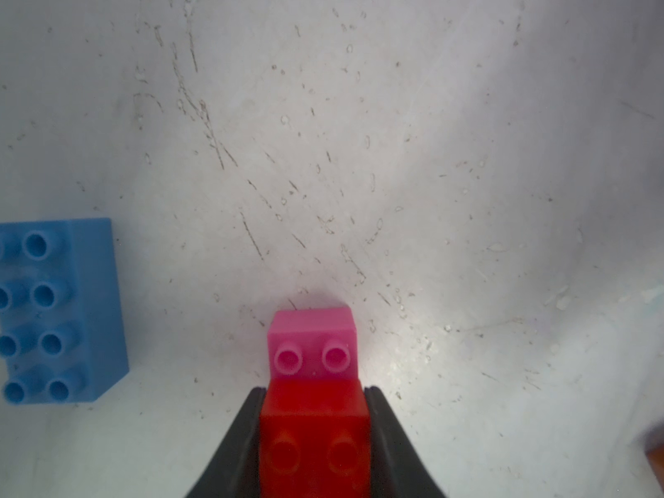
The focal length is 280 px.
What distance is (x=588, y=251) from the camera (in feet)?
0.38

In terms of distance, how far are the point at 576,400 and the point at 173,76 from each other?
204 mm

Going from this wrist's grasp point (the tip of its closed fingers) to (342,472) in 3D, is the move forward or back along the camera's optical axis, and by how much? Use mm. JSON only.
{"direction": "back", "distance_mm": 19}

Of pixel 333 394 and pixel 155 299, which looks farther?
pixel 155 299

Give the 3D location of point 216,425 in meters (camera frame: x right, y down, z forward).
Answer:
(-0.051, 0.073, 0.122)

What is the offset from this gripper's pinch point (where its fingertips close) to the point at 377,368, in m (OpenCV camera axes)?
(0.024, -0.002, 0.024)

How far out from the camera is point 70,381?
92mm

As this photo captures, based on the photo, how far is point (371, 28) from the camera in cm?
10.2

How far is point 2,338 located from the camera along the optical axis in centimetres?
9.0

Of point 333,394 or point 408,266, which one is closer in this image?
point 333,394

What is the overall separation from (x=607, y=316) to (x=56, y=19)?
240mm

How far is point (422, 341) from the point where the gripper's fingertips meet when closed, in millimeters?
50

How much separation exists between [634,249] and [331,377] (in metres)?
0.13

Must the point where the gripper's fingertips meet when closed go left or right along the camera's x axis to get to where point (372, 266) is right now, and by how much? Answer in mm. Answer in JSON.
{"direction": "right", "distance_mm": 21}

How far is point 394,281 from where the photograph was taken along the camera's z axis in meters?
0.12

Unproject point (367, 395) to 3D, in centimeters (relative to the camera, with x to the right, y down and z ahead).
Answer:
(1.1, 4.3, 8.9)

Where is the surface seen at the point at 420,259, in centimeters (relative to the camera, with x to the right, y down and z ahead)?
(3.5, 0.4, 11.4)

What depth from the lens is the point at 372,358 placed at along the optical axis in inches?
4.70

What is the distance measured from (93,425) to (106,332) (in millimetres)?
50

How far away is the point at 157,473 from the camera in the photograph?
0.12 m

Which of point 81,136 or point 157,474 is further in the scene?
point 157,474

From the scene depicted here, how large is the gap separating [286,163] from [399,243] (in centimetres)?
5.3

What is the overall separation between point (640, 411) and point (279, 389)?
15.3 cm

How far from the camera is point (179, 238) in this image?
11.0cm

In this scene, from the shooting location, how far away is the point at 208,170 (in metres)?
0.11
